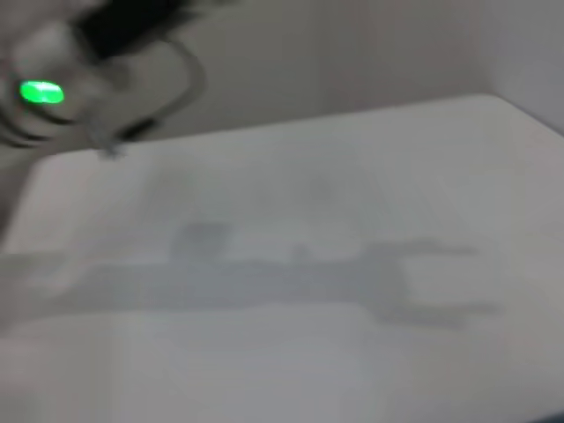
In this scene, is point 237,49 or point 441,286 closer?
point 441,286

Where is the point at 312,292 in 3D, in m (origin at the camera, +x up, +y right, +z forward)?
(-0.059, 0.018, 0.396)

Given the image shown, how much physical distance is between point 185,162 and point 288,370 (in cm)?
32.8

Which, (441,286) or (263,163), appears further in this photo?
(263,163)

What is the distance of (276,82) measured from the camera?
85.4cm

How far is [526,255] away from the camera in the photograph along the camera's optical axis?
41.1cm

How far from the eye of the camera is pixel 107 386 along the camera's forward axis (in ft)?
1.110

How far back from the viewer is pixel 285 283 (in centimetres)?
40.8

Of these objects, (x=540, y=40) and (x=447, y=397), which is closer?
(x=447, y=397)

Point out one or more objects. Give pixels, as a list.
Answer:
- green light [43, 92]

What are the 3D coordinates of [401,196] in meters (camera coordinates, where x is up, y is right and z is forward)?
(0.016, 0.106, 0.499)

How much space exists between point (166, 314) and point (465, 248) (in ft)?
0.777

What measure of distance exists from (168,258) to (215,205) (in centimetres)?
8.7

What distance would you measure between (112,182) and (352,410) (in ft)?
1.231

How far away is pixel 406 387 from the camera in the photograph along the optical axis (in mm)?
318

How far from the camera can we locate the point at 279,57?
0.832 meters

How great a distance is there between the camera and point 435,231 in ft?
1.468

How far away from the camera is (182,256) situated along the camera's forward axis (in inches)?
17.62
